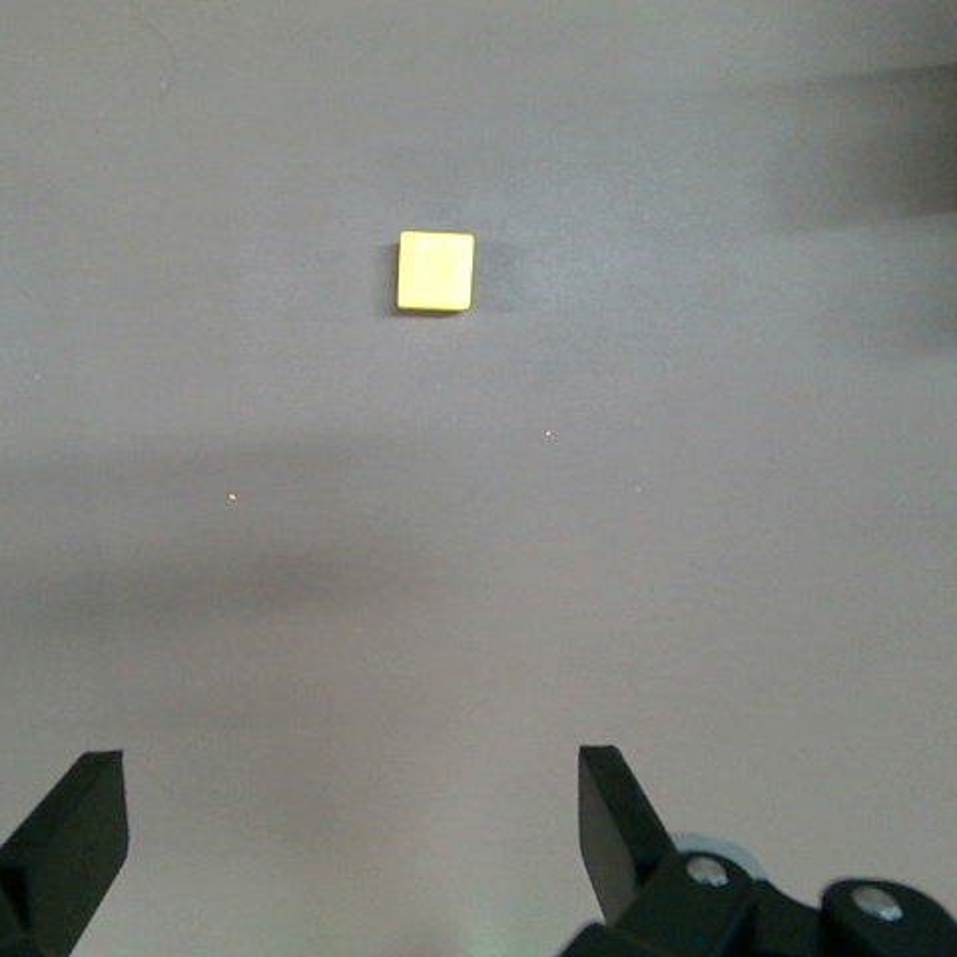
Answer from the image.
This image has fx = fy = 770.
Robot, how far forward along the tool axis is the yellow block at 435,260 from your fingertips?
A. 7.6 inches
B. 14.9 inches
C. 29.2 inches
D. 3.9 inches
B
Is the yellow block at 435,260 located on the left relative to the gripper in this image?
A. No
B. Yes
A
